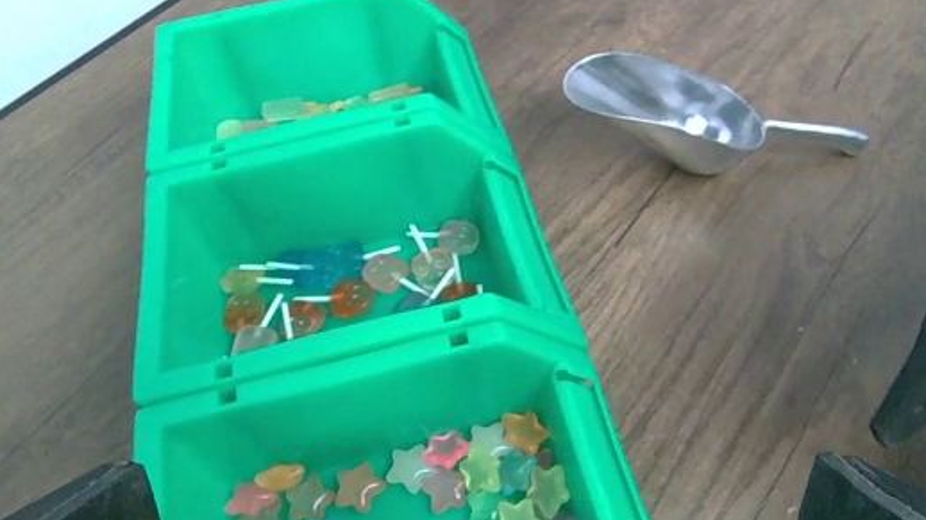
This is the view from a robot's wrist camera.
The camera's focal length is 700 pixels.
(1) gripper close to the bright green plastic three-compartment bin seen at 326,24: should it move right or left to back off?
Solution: right
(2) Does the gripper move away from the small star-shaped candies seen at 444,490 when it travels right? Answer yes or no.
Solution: yes
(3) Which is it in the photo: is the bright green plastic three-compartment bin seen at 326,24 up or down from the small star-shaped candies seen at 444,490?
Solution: up
